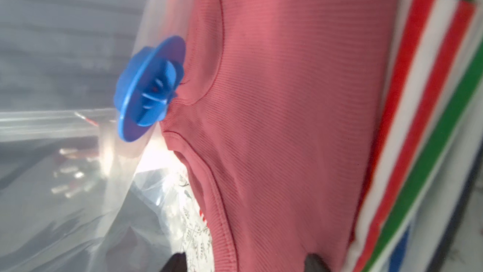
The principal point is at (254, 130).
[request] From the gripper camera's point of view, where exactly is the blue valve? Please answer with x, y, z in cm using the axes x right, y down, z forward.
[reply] (-4.0, -1.9, 10.3)
